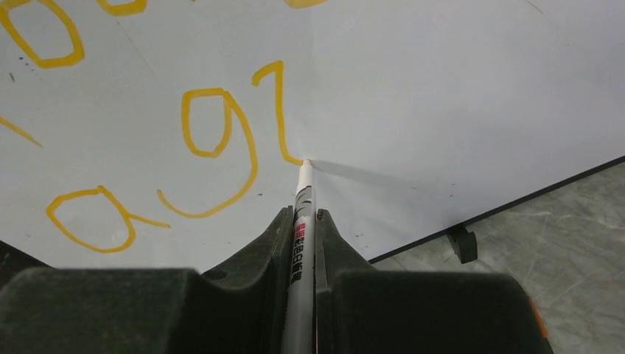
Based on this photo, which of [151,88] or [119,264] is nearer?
[151,88]

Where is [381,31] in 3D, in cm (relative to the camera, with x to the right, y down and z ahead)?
(2.9, -6.6, 14.6)

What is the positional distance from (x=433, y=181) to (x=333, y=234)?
122 millimetres

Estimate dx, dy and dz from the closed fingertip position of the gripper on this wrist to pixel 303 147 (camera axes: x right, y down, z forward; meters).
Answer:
(-0.003, -0.034, 0.031)

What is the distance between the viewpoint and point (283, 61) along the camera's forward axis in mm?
149

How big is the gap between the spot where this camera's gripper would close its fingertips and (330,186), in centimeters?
5.4

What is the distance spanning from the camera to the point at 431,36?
150 millimetres

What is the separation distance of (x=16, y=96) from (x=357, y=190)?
180 mm

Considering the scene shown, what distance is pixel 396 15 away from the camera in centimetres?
14.3

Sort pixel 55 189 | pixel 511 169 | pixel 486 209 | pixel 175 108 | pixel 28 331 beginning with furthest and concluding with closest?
pixel 486 209, pixel 511 169, pixel 55 189, pixel 175 108, pixel 28 331

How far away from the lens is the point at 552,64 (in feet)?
0.548

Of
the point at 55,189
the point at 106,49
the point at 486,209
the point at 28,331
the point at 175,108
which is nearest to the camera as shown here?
the point at 28,331

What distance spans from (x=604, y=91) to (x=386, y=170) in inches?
5.17

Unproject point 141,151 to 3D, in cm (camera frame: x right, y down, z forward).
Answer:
(-9.5, -1.3, 17.0)

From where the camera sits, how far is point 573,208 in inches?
9.70

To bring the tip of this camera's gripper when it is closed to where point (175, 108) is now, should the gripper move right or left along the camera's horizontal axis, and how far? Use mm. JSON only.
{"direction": "left", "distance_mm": 65}

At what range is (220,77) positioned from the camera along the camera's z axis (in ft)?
0.494

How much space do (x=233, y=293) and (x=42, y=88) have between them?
0.161 m

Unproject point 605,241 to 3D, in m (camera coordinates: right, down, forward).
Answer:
(0.222, 0.051, 0.244)

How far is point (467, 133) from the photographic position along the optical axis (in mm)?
188

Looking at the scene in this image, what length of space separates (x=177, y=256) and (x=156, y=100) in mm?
118

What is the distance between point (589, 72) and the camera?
17.3 cm

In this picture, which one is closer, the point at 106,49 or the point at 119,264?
the point at 106,49

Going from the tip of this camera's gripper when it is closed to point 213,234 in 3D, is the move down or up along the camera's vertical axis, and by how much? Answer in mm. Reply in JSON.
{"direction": "down", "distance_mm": 21}

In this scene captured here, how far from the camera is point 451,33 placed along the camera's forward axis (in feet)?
0.494

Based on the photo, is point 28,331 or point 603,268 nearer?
point 28,331

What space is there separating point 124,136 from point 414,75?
0.497 feet
